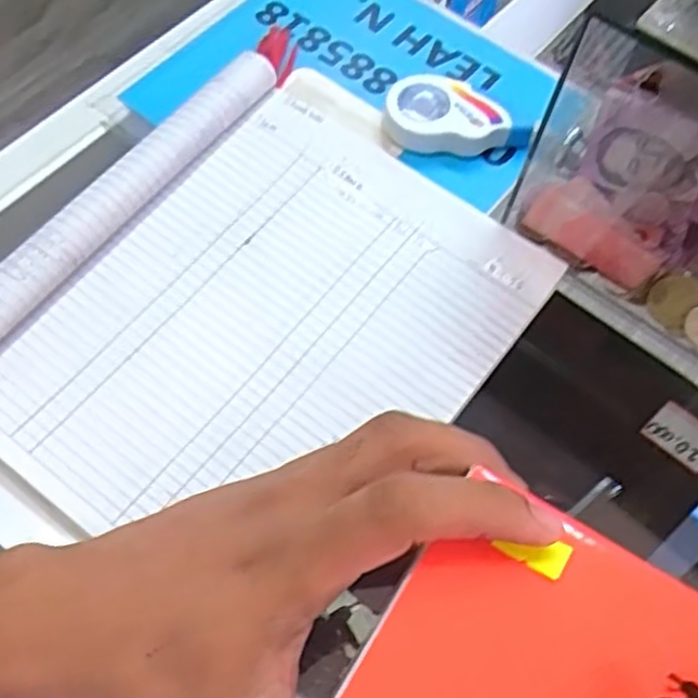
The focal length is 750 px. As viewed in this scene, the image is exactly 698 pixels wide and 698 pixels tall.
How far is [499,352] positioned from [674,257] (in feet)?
0.34

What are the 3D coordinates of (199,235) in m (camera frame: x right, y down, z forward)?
(-0.076, -0.057, 0.381)

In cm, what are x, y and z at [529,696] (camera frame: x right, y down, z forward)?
(5.2, 10.0, 21.2)

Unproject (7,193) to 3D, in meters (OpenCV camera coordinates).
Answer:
(-0.186, -0.085, 0.405)

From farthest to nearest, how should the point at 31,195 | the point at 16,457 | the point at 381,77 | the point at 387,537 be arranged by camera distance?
the point at 381,77 > the point at 31,195 > the point at 16,457 > the point at 387,537

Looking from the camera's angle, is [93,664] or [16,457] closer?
[93,664]

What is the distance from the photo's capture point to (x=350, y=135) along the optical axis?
16.86 inches

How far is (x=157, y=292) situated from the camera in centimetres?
36.5

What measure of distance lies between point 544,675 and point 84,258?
0.28m

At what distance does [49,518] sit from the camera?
314 mm

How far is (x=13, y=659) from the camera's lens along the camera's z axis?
22.9cm

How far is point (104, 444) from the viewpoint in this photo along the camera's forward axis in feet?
1.07

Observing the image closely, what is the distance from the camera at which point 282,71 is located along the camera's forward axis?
456 millimetres

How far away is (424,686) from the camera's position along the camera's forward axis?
0.21 m

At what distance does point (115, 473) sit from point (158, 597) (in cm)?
10.3

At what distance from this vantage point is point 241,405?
34.1 centimetres

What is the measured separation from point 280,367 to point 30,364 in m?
0.12

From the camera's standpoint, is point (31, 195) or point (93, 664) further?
point (31, 195)

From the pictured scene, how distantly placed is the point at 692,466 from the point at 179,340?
0.30m

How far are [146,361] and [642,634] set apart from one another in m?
0.23

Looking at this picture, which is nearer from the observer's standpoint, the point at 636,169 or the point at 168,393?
the point at 168,393

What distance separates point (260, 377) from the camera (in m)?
0.35

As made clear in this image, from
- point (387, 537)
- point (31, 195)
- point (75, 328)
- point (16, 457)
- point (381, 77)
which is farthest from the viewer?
point (381, 77)
